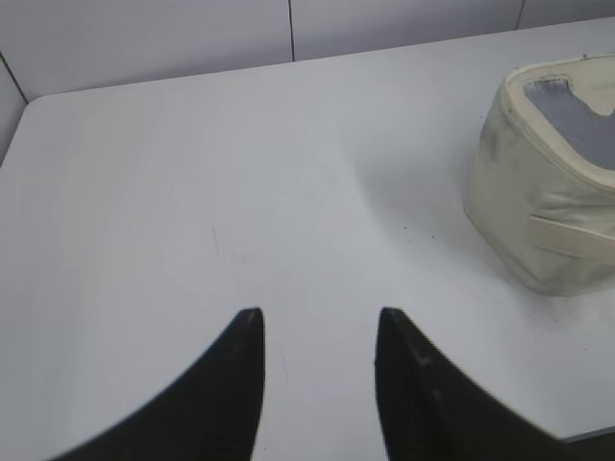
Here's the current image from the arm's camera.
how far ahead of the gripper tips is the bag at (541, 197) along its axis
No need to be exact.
9 inches along the approach axis.
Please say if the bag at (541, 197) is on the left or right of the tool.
I'm going with right.
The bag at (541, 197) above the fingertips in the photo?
Yes.
